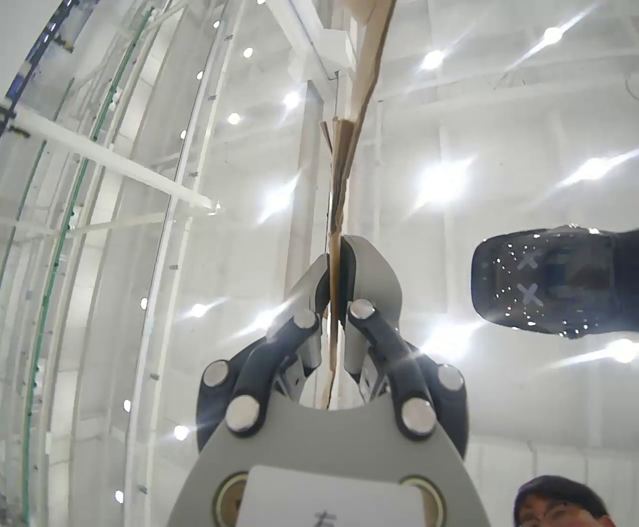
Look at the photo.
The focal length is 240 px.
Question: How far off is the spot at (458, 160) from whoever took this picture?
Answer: I'd estimate 132.6 in.

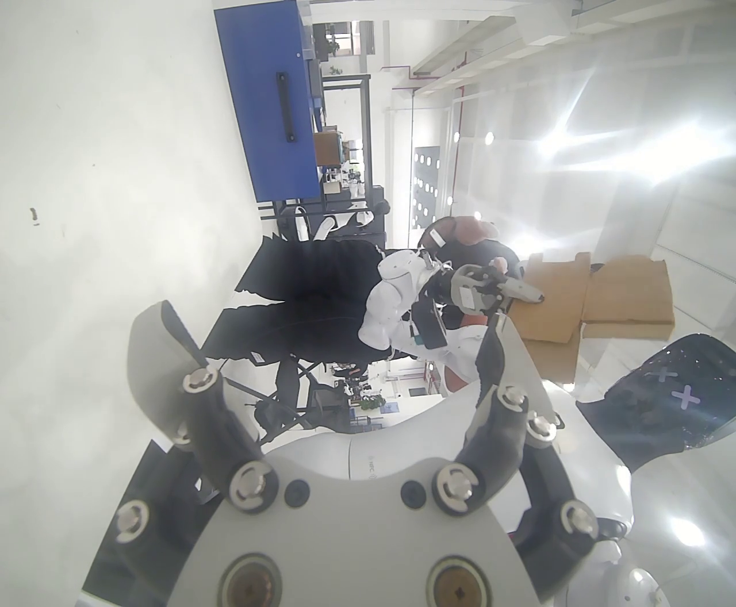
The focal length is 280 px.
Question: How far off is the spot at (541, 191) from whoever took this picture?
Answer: I'd estimate 212.9 in.

